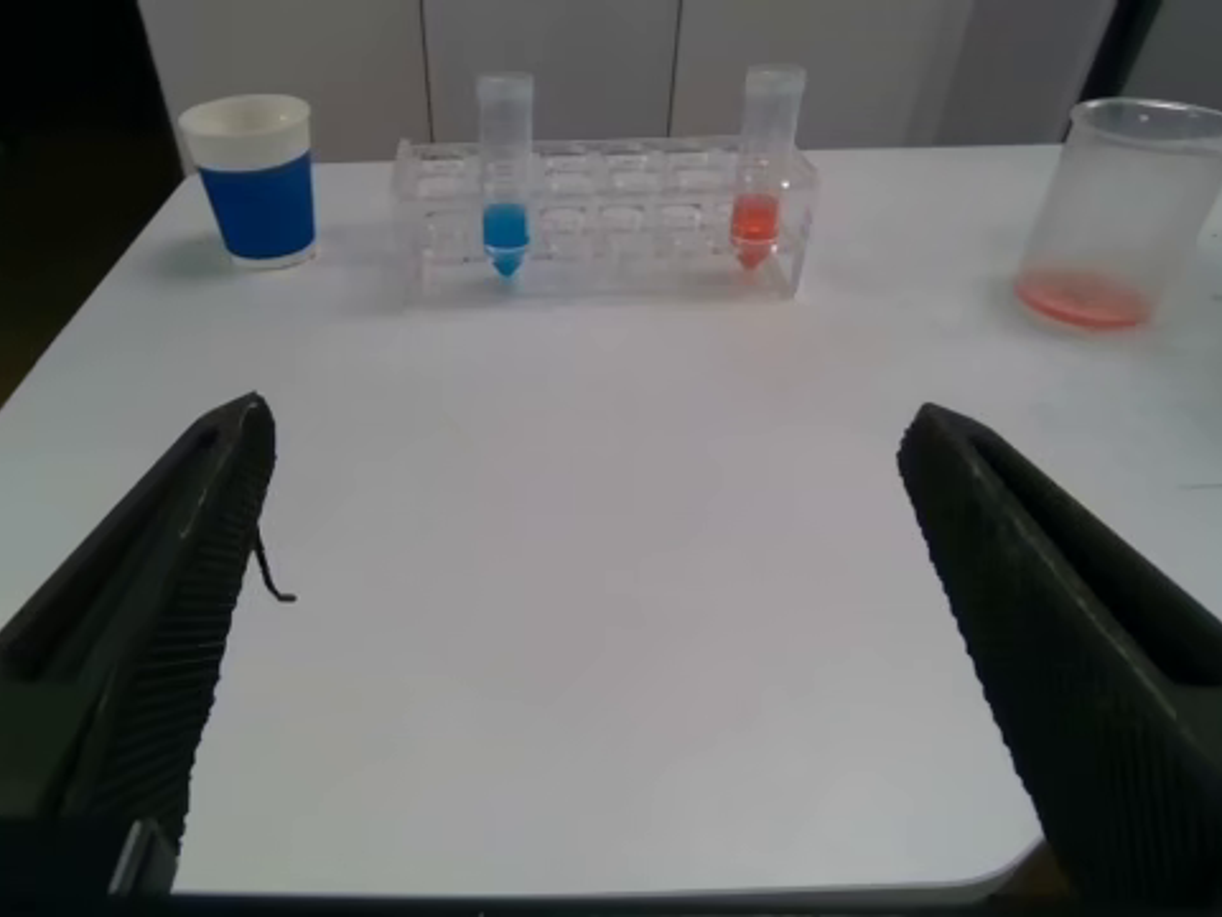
Could a parallel gripper set to 8.5 cm close around the blue-and-white paper cup?
[a] No
[b] Yes
b

Okay, and how long is the blue-and-white paper cup?
[a] 20.8 cm
[b] 10.6 cm
[c] 5.4 cm
b

